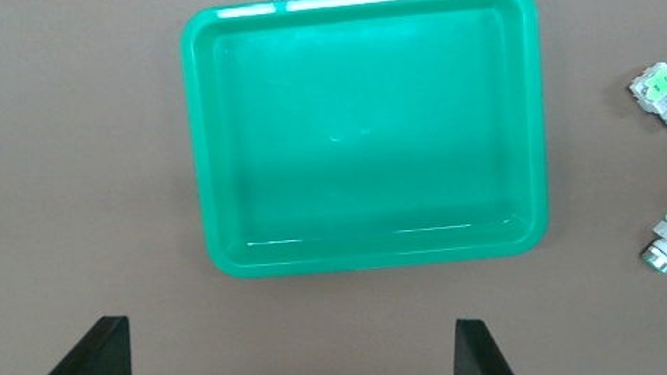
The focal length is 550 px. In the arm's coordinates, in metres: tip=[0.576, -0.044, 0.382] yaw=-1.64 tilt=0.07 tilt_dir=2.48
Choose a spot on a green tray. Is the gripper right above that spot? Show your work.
Green tray: pixel (367, 124)
Spot straight below the gripper: (333, 128)
Gap right in the picture ≈ 0.034 m
Gap up in the picture ≈ 0.004 m
Picture right, in the arm's axes = (cos(yaw), sin(yaw)) = (cos(-1.64), sin(-1.64)) = (-0.069, -0.998)
Picture up, in the arm's axes = (-sin(yaw), cos(yaw)) = (0.998, -0.069)
Move = gap right · picture right + gap up · picture up = 0.034 · (-0.069, -0.998) + 0.004 · (0.998, -0.069) = (0.002, -0.034) m
Target = tip + move = (0.576, -0.044) + (0.002, -0.034) = (0.578, -0.078) m
Length of the move = √(0.002² + (-0.034)²) = 0.034 m
Lined up (within 0.02 m)? 0.034 ≥ 0.02, so no
